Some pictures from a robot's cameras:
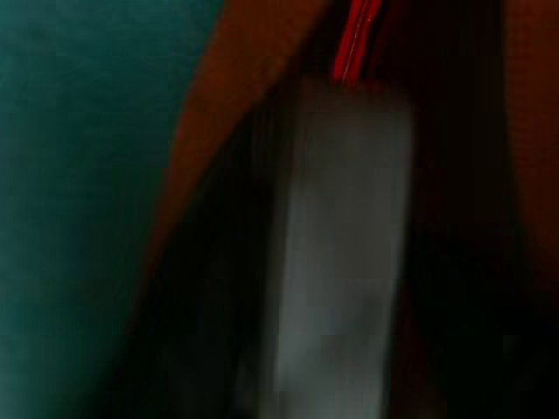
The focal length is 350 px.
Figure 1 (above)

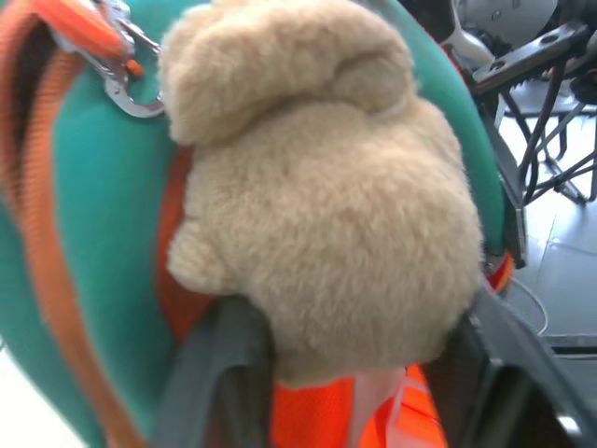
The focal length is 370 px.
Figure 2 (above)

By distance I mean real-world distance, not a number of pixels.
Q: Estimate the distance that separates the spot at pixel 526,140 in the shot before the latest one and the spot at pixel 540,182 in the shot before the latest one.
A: 0.4 in
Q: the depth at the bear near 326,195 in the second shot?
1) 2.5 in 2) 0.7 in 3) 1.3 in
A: 1)
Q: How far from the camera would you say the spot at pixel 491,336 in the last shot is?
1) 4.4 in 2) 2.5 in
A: 2)
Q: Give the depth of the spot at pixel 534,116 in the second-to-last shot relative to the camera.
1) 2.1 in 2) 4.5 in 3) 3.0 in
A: 3)
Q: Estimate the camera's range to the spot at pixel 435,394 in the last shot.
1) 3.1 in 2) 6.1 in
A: 1)
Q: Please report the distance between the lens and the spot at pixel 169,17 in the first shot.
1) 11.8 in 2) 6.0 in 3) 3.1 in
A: 3)
